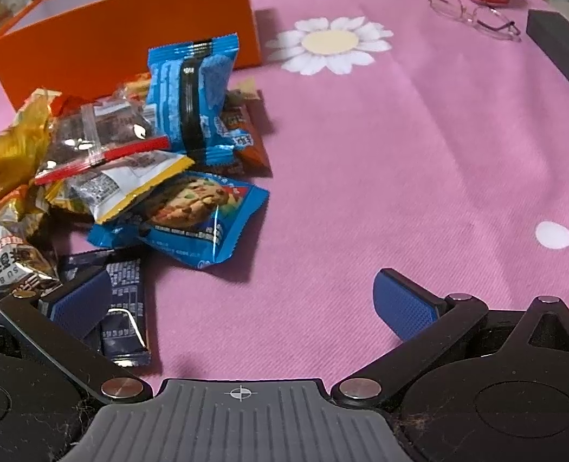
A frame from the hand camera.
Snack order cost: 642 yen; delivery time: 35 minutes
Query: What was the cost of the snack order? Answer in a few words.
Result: 642 yen
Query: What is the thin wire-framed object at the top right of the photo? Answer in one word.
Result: Glasses
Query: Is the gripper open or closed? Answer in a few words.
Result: It is open.
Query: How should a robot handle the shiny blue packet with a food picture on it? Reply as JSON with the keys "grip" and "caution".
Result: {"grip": "gentle pinch", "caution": "avoid crushing the contents or tearing the wrapper"}
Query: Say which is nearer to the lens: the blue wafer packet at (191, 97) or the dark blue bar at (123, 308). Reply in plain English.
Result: Between the dark blue bar at (123, 308) and the blue wafer packet at (191, 97), the nearer to the camera turns out to be the dark blue bar.
